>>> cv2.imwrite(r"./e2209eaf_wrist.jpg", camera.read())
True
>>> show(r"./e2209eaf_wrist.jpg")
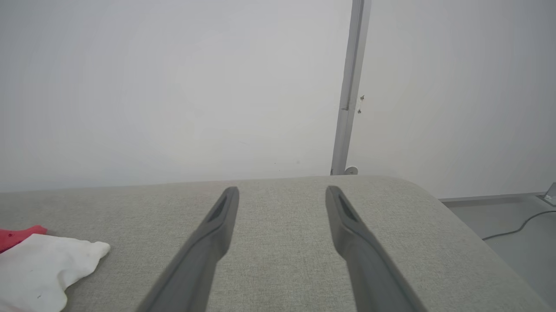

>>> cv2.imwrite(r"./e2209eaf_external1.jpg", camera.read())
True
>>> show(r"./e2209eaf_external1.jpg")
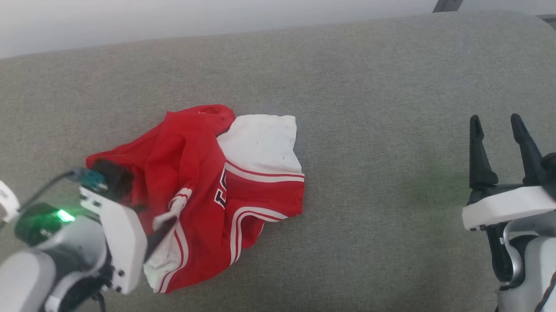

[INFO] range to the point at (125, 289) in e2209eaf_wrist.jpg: 22.3 cm
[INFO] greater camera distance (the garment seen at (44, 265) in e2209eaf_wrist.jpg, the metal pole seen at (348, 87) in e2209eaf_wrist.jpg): The metal pole
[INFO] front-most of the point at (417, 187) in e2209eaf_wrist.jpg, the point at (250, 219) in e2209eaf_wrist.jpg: The point at (250, 219) in e2209eaf_wrist.jpg
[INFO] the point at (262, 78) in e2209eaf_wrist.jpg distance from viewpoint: 48.7 cm
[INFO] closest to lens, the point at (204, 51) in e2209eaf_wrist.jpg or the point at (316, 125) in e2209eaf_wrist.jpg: The point at (204, 51) in e2209eaf_wrist.jpg
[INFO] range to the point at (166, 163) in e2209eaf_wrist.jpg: 55.2 cm
